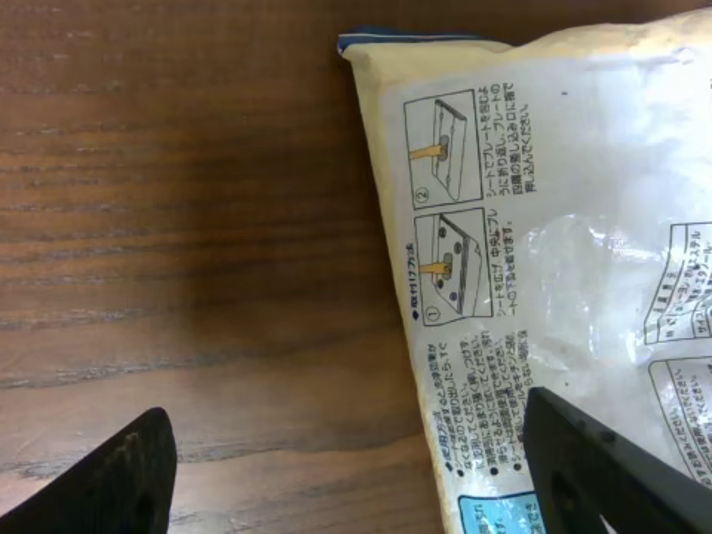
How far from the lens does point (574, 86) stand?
0.123m

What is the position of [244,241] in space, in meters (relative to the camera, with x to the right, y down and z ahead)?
(-0.035, -0.008, 0.150)

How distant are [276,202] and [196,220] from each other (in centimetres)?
2.5

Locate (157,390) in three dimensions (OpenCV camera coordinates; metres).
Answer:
(-0.060, 0.037, 0.142)

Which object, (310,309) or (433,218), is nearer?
(433,218)

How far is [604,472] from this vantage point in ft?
0.218

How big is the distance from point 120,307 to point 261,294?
42 millimetres

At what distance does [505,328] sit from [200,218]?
0.093 m

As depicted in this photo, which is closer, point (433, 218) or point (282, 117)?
point (433, 218)

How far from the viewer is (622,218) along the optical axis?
0.125 meters

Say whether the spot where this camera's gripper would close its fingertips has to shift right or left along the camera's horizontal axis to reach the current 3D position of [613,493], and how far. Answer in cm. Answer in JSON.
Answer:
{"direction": "right", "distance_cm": 3.8}

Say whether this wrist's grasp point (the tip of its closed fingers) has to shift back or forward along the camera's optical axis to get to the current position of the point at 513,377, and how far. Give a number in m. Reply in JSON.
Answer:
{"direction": "forward", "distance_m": 0.030}

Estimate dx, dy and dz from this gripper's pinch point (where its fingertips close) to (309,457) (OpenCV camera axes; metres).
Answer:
(-0.011, 0.027, 0.060)

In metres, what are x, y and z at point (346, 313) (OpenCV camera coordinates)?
(-0.003, 0.015, 0.159)

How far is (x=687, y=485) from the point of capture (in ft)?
0.205

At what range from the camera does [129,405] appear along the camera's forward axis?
139 millimetres

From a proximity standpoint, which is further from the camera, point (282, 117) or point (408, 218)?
point (282, 117)

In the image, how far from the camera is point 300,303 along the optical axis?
0.507 feet

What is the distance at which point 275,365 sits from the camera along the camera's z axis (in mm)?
152

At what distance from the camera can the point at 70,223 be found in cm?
13.5

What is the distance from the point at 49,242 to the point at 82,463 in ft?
0.293

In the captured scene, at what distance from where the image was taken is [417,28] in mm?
167

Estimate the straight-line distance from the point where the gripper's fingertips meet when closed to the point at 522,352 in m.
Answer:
0.057

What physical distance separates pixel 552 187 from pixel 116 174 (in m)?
0.122

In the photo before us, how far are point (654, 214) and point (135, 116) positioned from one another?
0.481 ft
